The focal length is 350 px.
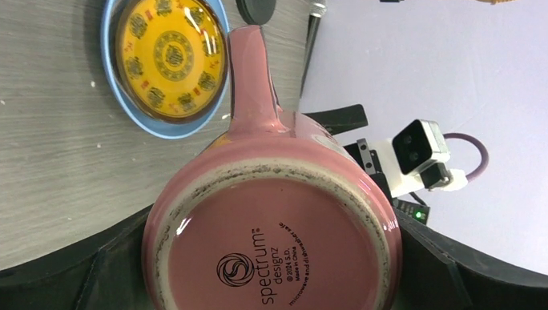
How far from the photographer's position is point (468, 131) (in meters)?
0.678

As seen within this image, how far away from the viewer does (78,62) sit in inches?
12.71

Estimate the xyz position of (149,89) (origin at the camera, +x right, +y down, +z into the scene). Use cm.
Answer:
(-13.7, -7.2, 38.4)

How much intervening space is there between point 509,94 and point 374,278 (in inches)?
27.11

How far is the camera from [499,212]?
67.0 cm

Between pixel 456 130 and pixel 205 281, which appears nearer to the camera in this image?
pixel 205 281

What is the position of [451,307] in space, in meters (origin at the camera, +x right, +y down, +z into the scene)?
(0.040, 0.034, 0.075)

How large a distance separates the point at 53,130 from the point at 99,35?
101mm

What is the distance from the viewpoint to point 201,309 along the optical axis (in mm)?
106

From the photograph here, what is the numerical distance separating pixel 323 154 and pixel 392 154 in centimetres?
25.5

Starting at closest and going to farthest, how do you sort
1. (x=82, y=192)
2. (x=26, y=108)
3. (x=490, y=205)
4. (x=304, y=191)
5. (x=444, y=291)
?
(x=444, y=291) < (x=304, y=191) < (x=26, y=108) < (x=82, y=192) < (x=490, y=205)

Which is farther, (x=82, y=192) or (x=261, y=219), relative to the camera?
(x=82, y=192)

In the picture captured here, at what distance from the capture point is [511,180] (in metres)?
0.654

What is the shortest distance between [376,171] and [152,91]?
255 millimetres

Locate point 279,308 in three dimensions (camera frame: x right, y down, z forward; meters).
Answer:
(0.002, 0.048, 0.107)

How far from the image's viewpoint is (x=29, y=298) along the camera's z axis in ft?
0.196

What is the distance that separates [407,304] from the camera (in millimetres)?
100

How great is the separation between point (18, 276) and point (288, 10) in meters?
0.680

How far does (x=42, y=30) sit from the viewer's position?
29.2 cm

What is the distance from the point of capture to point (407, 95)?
722 mm

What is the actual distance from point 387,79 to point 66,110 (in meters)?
0.613

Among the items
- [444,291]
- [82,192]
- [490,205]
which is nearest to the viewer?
[444,291]
